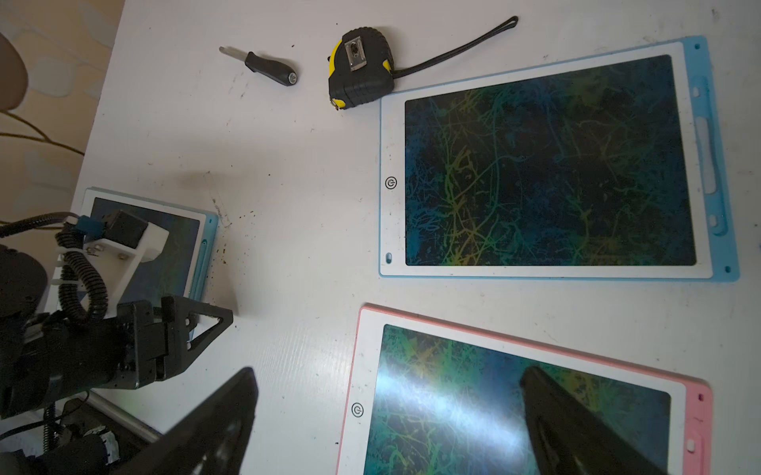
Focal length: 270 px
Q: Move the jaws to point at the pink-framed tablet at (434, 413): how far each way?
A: 4.6 centimeters to the right / 15.9 centimeters down.
